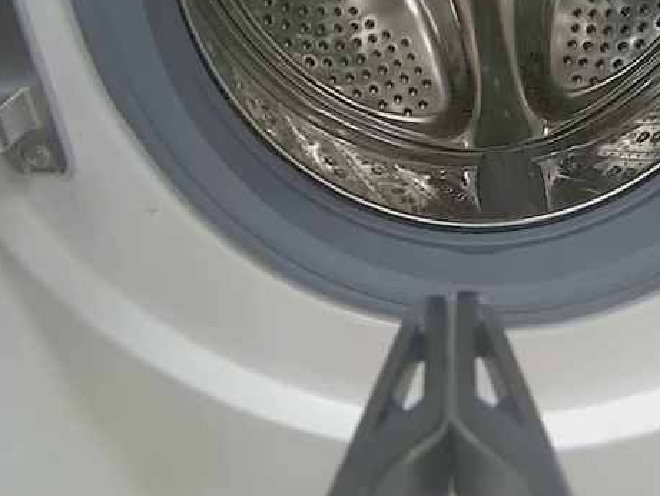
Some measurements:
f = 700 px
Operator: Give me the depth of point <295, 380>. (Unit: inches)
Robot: 16.2 inches
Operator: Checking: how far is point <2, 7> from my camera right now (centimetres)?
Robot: 31.1 centimetres
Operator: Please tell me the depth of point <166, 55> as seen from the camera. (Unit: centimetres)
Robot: 32.9 centimetres
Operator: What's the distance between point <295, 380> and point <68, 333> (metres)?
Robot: 0.118 metres
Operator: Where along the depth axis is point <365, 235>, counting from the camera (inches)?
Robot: 15.7 inches
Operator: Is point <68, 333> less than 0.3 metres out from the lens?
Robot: no
